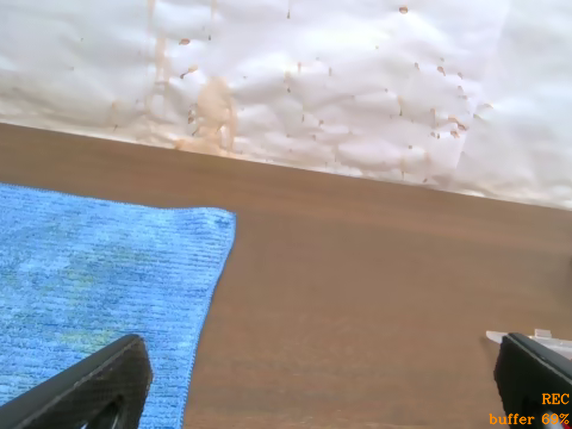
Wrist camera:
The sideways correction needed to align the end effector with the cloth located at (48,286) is 9.1 inches to the left.
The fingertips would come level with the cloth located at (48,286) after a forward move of 6.8 inches.
